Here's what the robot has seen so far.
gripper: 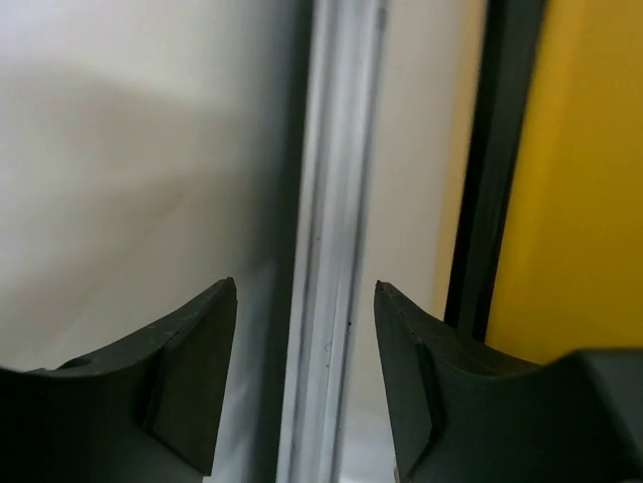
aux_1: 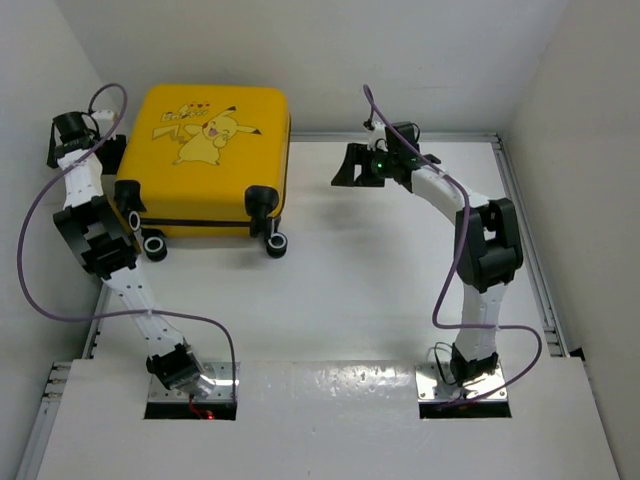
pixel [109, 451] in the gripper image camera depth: 6.3 cm
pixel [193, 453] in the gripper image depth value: 9.8 cm
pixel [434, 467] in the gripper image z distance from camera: 7.8 cm
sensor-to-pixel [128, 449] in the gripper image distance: 6.7 cm
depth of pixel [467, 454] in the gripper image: 6.4 cm
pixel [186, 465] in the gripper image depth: 9.3 cm
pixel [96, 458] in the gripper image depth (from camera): 6.1 cm
